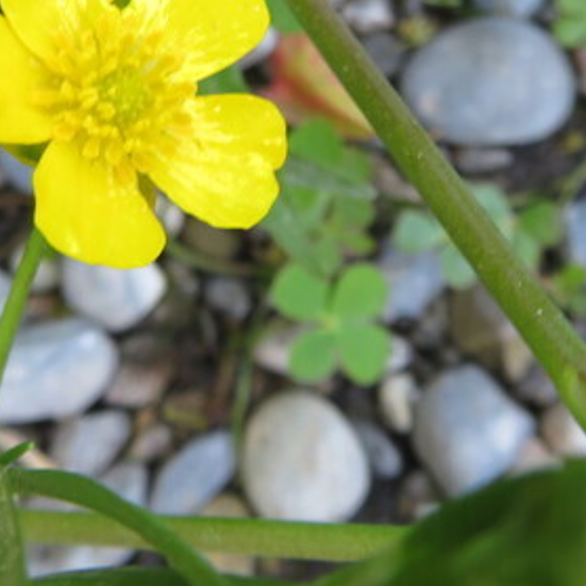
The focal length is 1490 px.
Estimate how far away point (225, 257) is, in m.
0.132
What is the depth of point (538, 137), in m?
0.137
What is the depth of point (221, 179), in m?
0.090
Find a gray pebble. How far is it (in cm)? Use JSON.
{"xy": [28, 374], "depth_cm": 12.4}
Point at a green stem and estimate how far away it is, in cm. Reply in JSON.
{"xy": [440, 181], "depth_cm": 8.7}
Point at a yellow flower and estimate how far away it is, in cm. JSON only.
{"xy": [124, 87], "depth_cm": 9.1}
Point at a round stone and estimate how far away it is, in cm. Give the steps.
Location: (490, 85)
Edge pixels: (402, 82), (574, 85)
Apparent size = √((574 - 402)² + (85 - 82)²) = 172 px
True size ≈ 1.6 cm
Depth = focal length · true size / apparent size = 1490 · 1.6 / 172 = 13.9 cm
